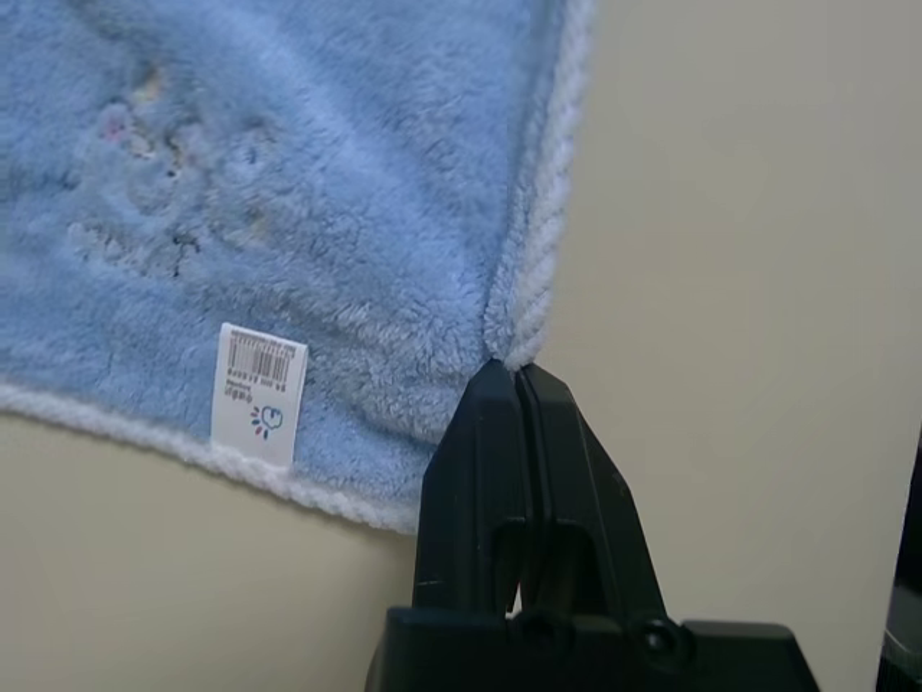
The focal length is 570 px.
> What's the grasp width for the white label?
21 millimeters
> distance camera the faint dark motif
132 millimeters
